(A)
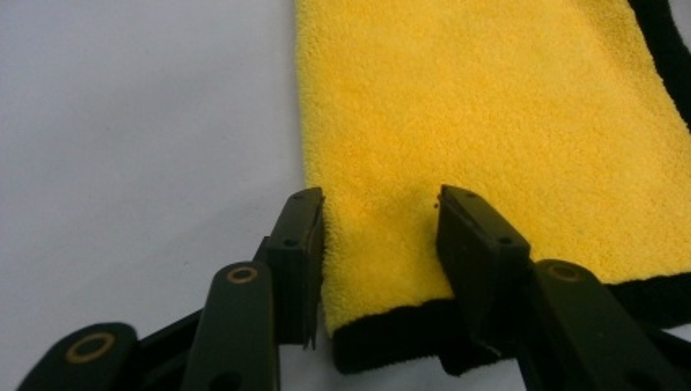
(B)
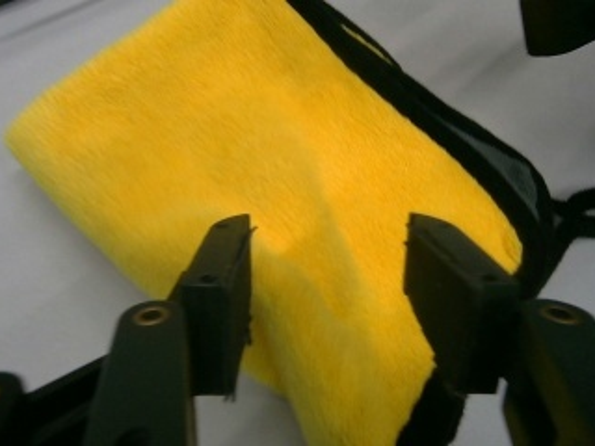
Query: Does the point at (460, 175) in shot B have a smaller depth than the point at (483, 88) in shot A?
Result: no
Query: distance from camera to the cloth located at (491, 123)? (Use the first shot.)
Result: ~13.2 centimetres
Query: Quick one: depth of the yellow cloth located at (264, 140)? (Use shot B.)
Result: ~17.1 centimetres
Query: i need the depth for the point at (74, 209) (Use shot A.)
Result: ~11.6 centimetres
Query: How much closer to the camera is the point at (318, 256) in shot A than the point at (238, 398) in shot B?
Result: 5.2 centimetres
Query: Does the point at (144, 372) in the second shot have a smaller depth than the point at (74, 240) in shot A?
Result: yes
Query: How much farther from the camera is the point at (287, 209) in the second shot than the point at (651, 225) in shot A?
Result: 4.3 centimetres
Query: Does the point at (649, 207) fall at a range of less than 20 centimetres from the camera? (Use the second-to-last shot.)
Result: yes
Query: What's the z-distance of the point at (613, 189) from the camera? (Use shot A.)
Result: ~12.3 centimetres
